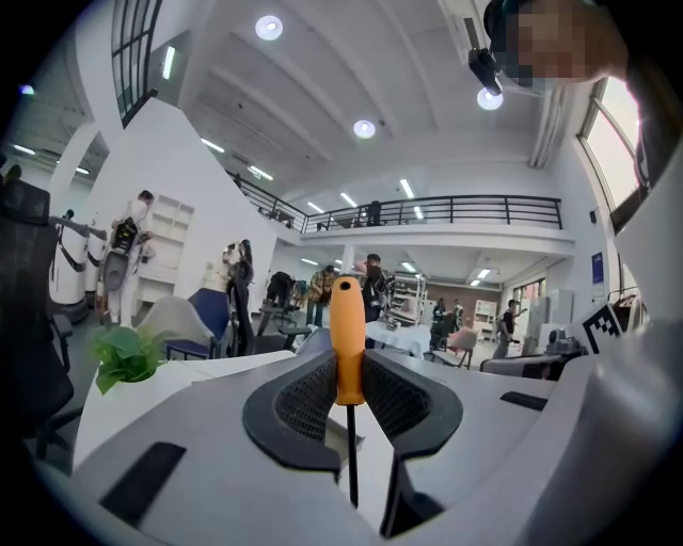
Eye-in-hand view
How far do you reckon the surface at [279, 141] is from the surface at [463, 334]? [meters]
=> 7.177 m.
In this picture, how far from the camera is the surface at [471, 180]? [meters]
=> 3.169 m.
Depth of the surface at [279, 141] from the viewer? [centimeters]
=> 445.1 cm.
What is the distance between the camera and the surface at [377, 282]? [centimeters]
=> 204.5 cm.
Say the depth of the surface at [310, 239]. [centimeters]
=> 523.8 cm.
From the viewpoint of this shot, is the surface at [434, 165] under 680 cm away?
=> Yes.
